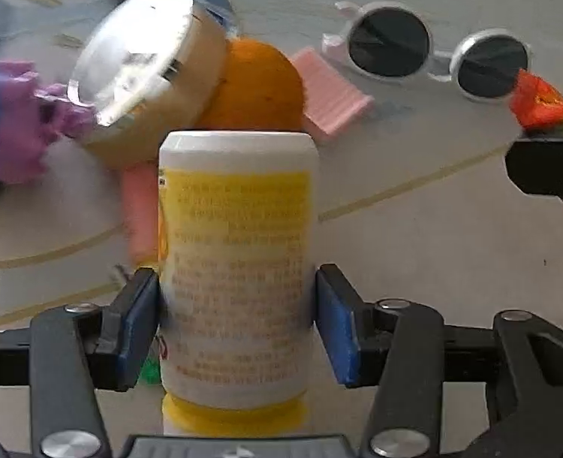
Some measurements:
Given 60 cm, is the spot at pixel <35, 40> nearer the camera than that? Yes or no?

yes

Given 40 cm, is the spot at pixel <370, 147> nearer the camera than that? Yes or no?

yes

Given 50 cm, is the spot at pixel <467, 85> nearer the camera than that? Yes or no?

yes

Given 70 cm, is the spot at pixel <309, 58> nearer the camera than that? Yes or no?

yes

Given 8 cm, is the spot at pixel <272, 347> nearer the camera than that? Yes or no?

no

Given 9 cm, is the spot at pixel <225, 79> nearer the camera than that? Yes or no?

no

